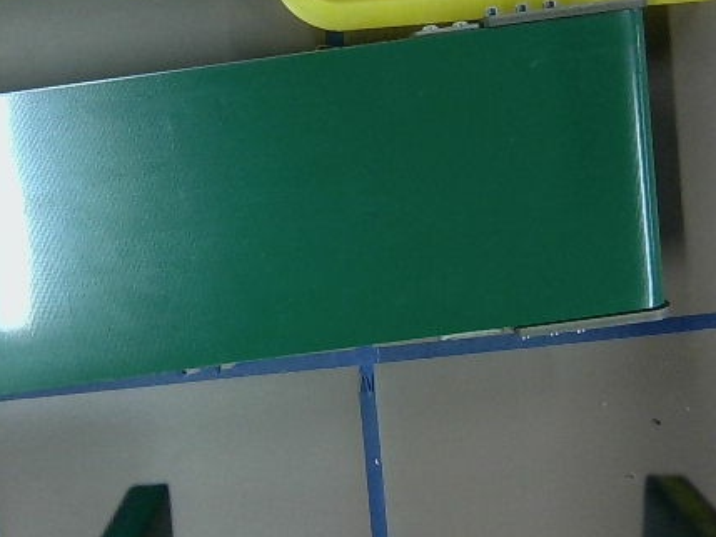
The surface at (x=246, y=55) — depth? 17.2 inches
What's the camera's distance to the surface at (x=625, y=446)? 19.6 inches
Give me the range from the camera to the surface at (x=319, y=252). 15.4 inches
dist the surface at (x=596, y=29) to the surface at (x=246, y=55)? 7.5 inches
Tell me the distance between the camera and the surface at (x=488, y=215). 15.3 inches
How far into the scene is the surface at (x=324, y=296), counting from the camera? 15.6 inches
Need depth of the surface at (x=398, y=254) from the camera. 15.5 inches
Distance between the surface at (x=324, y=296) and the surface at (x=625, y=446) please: 9.1 inches
